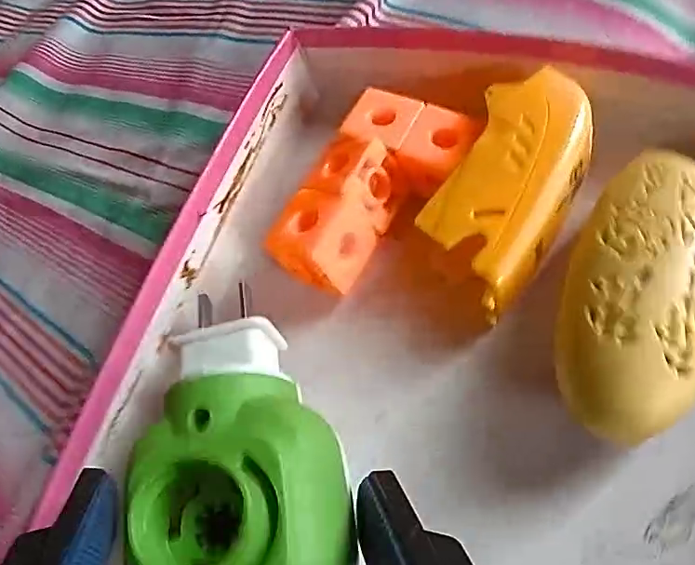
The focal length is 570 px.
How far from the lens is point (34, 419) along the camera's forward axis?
0.17 metres

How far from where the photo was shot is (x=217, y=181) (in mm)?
162

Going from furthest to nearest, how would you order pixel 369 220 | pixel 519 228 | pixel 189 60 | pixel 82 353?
pixel 189 60, pixel 82 353, pixel 369 220, pixel 519 228

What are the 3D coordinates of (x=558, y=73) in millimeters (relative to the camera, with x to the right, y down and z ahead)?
(61, -58, 146)

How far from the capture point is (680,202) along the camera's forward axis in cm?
11.9

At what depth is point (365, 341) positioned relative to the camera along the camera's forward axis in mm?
152

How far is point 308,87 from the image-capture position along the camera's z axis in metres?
0.19

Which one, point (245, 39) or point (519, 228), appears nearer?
point (519, 228)

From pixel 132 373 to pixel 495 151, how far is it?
0.11 meters

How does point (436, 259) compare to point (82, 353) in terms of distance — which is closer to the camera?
point (436, 259)

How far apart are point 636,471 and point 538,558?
31 mm

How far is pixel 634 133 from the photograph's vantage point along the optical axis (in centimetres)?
15.3

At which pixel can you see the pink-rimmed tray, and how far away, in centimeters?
[144,321], 14.5 centimeters

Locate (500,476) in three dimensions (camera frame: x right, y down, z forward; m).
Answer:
(0.037, 0.044, 0.127)

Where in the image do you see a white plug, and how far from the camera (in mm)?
(231, 349), 129 mm

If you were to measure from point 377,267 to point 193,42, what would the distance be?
163mm

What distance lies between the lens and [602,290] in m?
0.12

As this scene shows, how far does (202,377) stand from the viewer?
4.75 inches
